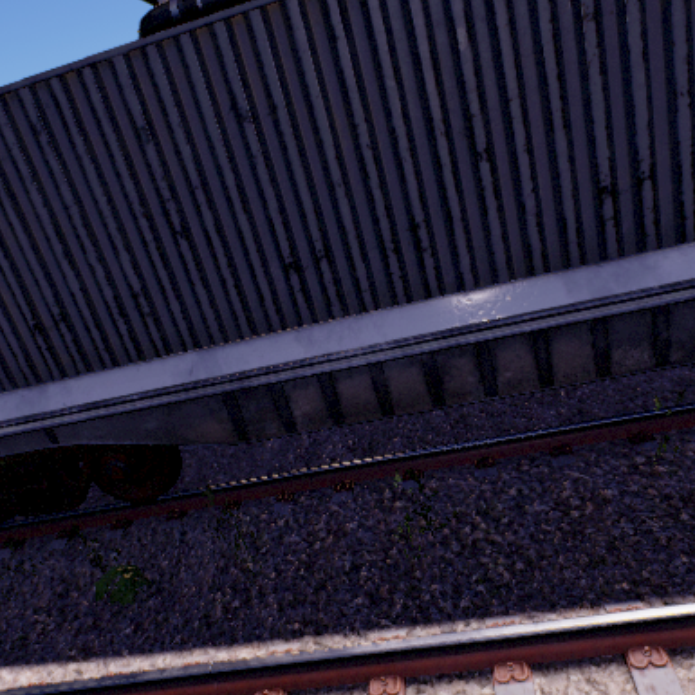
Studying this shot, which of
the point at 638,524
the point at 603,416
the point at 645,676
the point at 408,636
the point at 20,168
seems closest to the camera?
the point at 645,676

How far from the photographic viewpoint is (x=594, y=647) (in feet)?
10.0

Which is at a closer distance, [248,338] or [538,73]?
[538,73]

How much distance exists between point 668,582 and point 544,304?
214 centimetres

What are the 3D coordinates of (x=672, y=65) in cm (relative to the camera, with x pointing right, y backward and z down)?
(225, -403, -192)

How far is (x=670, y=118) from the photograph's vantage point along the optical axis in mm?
4140

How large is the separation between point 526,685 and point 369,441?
12.1 feet

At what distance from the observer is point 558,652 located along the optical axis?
3098mm

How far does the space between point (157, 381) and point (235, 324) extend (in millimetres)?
893

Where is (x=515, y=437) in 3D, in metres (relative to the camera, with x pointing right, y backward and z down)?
(1.57, -5.26, 0.85)

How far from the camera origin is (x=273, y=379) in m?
5.03

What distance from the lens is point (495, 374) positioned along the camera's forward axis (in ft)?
15.9

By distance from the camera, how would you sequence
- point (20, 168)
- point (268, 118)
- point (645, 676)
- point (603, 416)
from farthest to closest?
point (603, 416)
point (20, 168)
point (268, 118)
point (645, 676)

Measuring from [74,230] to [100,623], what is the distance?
3306 millimetres

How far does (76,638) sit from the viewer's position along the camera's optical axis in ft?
15.0

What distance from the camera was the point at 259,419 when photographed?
5330 mm

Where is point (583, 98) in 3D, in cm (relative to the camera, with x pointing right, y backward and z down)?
(170, -420, -176)

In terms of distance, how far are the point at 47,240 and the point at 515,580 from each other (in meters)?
4.72

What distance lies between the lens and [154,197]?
195 inches

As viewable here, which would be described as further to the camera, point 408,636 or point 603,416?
point 603,416

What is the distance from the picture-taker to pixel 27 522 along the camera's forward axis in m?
6.47

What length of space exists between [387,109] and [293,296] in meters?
1.64

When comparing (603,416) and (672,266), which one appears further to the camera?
(603,416)
